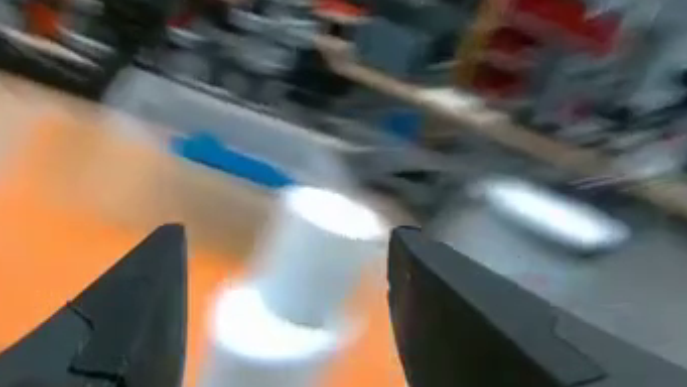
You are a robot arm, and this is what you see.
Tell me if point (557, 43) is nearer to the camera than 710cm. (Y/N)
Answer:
Y.
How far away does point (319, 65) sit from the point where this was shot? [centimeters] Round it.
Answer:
Point (319, 65) appears at a camera distance of 298cm.
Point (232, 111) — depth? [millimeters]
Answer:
Along the camera's viewing axis, point (232, 111) is 603mm out.
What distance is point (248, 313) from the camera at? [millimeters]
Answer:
Along the camera's viewing axis, point (248, 313) is 174mm out.
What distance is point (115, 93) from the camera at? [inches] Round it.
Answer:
From where the picture was taken, point (115, 93) is about 28in away.
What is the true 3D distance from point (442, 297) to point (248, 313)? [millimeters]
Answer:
Point (442, 297) and point (248, 313) are 96mm apart.
